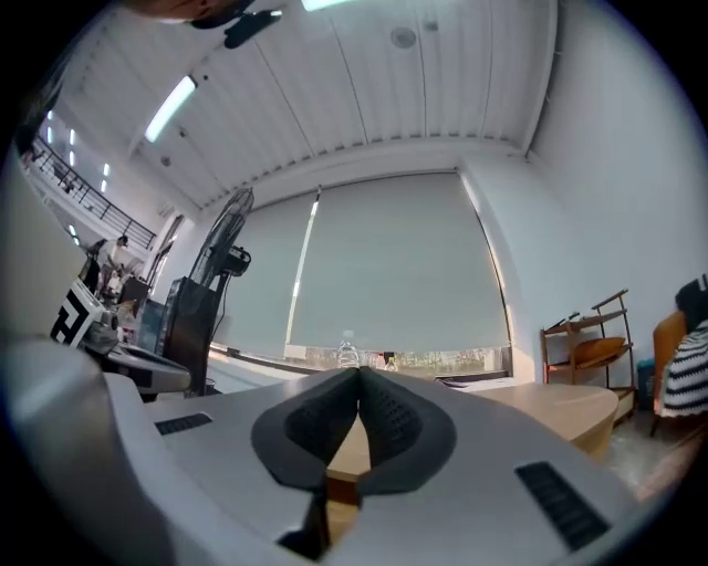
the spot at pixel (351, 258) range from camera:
1.612 meters
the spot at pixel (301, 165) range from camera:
2.106 meters
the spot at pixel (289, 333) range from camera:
1.458 meters
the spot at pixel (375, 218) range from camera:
1.747 meters
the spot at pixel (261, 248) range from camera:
2.041 meters
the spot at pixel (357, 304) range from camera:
1.412 meters
